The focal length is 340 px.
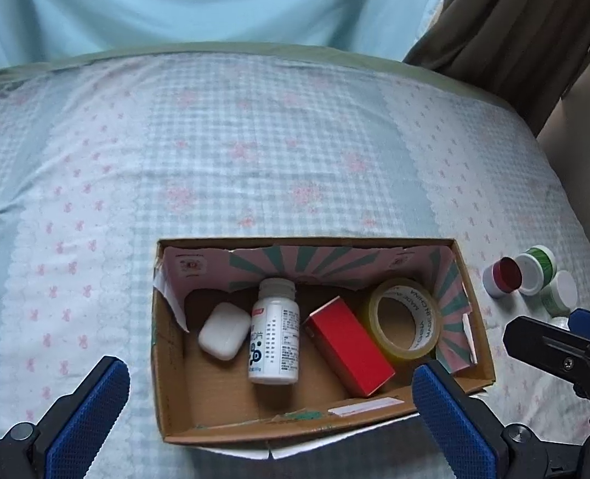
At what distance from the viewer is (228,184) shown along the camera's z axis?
426 mm

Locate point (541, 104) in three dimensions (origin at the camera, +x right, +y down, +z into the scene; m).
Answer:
(0.732, -0.412, 0.743)

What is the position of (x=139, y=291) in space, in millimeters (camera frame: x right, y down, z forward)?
(-168, 55, 336)

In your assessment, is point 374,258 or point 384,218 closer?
point 374,258

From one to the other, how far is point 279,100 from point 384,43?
565 mm

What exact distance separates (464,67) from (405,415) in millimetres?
833

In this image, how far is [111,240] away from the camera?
14.09 inches

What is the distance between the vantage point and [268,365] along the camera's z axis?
0.941ft

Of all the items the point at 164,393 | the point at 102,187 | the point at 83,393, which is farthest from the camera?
the point at 102,187

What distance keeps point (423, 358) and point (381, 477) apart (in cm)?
14.5

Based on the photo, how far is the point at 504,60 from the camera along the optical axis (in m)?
0.696

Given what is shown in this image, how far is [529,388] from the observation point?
1.207 ft

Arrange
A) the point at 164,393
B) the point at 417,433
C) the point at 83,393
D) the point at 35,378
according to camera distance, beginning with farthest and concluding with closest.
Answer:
the point at 417,433
the point at 35,378
the point at 164,393
the point at 83,393

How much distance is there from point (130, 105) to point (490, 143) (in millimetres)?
689

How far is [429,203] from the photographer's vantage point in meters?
0.482

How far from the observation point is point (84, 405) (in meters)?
0.073

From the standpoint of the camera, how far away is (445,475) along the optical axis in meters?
0.293

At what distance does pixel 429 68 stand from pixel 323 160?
1.732 feet

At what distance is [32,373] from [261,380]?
25.4cm

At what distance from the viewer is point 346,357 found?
312 millimetres

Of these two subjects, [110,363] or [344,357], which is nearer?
[110,363]

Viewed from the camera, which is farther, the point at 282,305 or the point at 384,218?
the point at 384,218

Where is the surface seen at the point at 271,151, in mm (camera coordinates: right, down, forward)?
(-32, -125, 468)
